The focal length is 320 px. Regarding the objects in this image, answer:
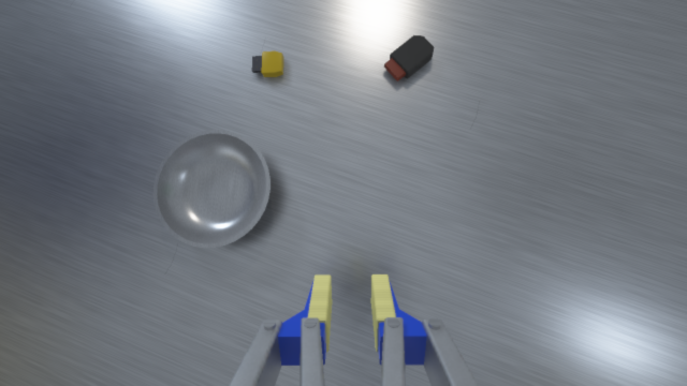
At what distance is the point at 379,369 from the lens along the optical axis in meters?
0.233

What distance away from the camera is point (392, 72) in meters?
0.261

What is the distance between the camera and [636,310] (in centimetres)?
22.8

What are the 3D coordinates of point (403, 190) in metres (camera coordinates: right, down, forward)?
(0.048, -0.002, 0.253)

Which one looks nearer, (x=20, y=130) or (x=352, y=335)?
(x=352, y=335)

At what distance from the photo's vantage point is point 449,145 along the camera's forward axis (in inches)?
10.09

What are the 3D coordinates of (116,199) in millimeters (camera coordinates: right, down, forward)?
(-192, 6, 267)

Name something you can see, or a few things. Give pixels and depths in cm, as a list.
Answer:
- plug (409,57): 25.8 cm

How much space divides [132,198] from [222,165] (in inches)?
3.25

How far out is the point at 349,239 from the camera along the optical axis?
0.818ft

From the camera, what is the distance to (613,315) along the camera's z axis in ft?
0.751

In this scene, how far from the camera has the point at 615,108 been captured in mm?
252

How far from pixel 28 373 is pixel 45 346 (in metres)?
0.023

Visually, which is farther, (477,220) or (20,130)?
(20,130)

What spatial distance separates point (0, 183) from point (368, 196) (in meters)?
0.320

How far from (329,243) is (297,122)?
105 millimetres

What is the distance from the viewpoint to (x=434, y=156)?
256 millimetres
